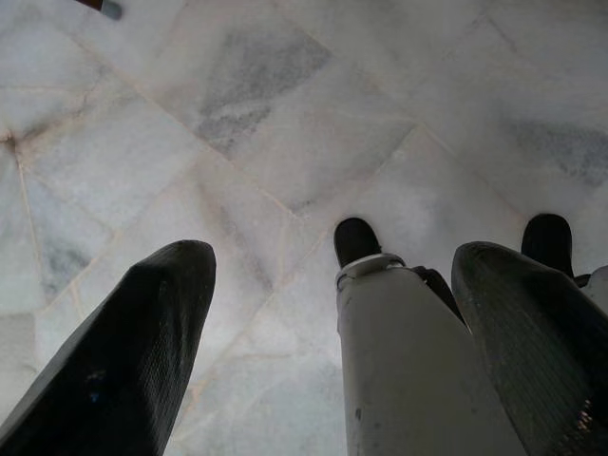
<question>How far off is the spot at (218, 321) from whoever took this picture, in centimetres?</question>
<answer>68.8</answer>
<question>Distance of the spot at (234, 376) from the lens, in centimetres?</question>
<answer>69.0</answer>
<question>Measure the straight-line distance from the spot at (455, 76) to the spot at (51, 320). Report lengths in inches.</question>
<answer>33.3</answer>
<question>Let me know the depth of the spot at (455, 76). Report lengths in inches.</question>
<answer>25.3</answer>
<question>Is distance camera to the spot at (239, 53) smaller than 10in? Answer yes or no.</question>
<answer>no</answer>
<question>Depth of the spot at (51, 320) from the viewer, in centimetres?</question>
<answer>71.9</answer>
